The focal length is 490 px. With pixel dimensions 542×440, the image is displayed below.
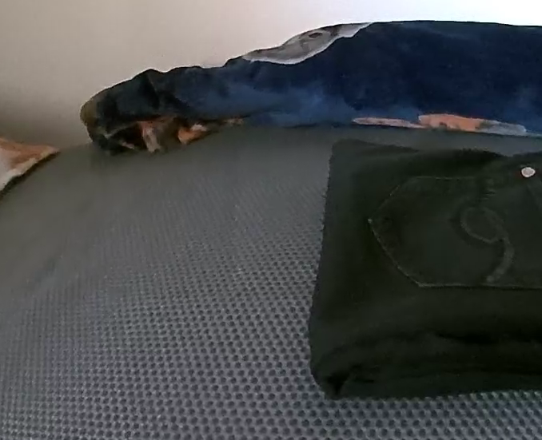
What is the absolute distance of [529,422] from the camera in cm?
19.9

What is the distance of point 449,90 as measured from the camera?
0.450 m

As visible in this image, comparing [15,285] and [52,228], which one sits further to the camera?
[52,228]

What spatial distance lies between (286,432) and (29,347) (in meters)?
0.197

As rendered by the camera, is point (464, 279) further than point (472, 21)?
No

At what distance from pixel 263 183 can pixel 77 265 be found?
174 millimetres

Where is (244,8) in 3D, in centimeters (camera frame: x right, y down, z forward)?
(-3.6, -25.9, 56.1)

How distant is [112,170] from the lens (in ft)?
1.754

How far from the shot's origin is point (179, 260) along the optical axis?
0.361 meters

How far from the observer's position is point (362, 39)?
0.469 metres

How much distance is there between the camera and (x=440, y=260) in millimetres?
278

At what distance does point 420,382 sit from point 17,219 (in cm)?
44.4

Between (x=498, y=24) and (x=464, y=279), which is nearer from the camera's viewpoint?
(x=464, y=279)

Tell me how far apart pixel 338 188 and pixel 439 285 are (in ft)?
0.351

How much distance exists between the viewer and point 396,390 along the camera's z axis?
0.222 meters

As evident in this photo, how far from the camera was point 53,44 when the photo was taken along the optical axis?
2.089 feet

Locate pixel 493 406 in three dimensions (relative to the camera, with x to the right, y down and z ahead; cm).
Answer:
(10.9, 8.8, 21.2)

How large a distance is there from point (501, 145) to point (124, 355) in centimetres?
38.8

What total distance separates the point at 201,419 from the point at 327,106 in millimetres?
348

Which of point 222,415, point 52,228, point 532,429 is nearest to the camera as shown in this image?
point 532,429

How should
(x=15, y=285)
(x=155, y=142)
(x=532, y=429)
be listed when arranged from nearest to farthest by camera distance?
(x=532, y=429) < (x=15, y=285) < (x=155, y=142)

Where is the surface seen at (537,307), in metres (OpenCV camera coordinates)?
(0.135, 0.039, 0.222)

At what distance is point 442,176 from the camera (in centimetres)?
33.9
